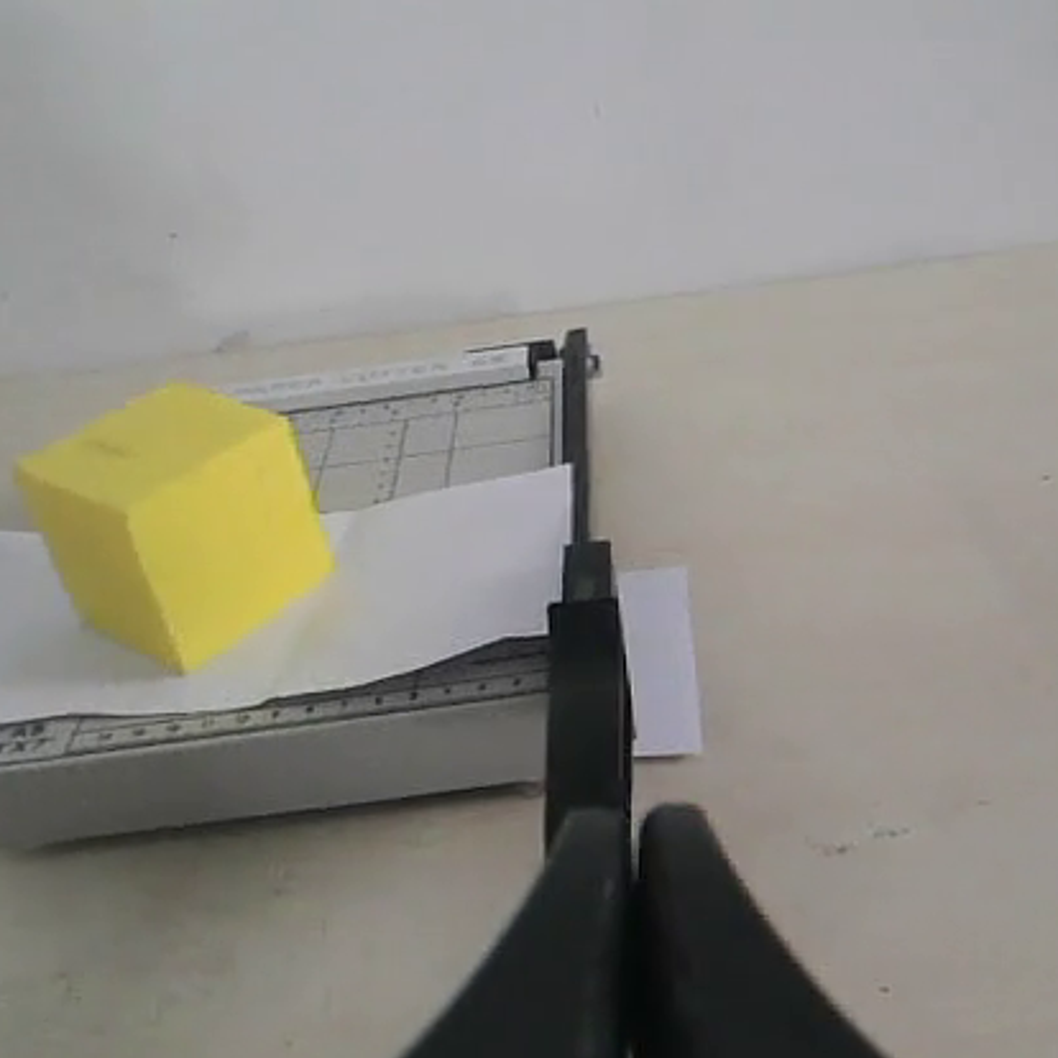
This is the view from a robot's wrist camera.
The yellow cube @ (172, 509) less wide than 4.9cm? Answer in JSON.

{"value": false}

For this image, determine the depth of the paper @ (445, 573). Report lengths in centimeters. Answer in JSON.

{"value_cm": 42.3}

